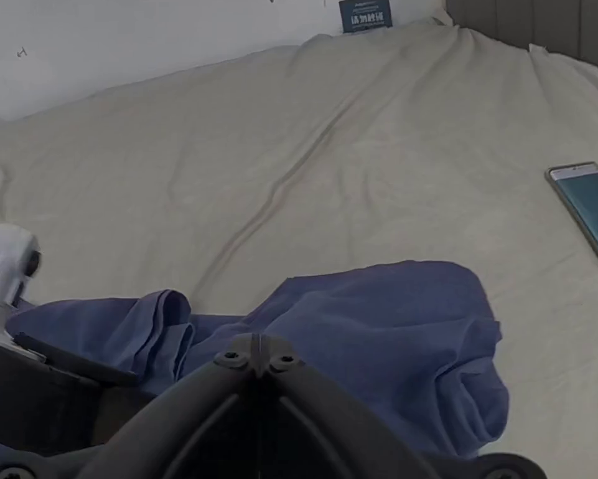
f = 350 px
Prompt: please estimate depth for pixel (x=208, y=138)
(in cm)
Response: 53.4

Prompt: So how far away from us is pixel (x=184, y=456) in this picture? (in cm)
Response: 6.0

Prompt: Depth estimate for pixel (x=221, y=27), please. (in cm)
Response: 100.6

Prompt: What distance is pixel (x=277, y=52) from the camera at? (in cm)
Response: 95.7

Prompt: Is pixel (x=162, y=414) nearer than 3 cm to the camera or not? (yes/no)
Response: No

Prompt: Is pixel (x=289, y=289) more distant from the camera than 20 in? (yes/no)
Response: No

